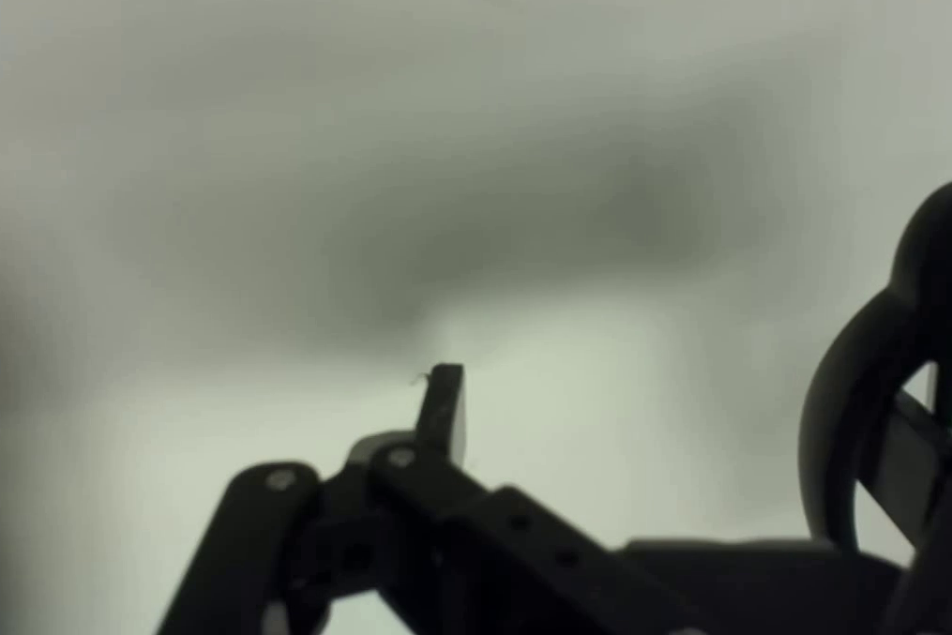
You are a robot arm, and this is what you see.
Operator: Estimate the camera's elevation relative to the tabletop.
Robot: 169 mm
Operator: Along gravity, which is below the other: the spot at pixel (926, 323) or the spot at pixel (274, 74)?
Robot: the spot at pixel (274, 74)
